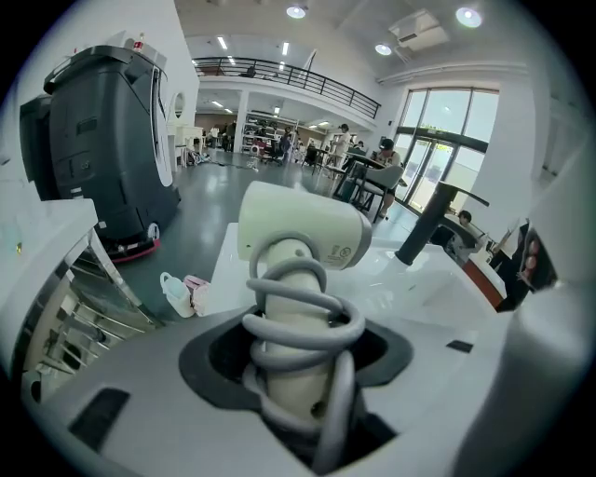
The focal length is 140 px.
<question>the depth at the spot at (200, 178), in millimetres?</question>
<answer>Approximately 1677 mm.</answer>
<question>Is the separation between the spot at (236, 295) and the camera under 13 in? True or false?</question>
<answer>True.</answer>
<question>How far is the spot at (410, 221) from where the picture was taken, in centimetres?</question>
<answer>Approximately 273.3 cm.</answer>
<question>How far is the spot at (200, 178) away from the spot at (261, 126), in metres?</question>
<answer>Approximately 4.466 m.</answer>
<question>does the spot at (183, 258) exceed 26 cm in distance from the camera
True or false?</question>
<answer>True.</answer>
